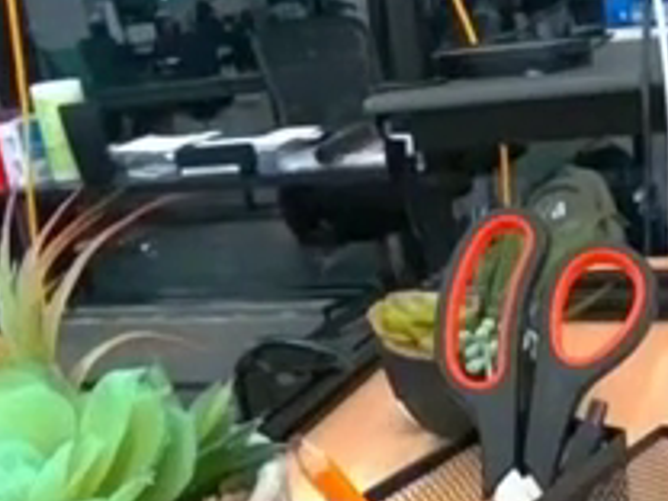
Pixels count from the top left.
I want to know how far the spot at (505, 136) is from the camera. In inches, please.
44.0 inches

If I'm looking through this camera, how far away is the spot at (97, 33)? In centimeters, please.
396.4 centimeters

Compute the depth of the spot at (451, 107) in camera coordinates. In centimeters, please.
113.8 centimeters

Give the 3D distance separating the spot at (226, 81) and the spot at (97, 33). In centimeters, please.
51.4 centimeters

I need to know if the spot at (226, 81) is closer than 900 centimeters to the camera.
yes

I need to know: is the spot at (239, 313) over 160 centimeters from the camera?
yes

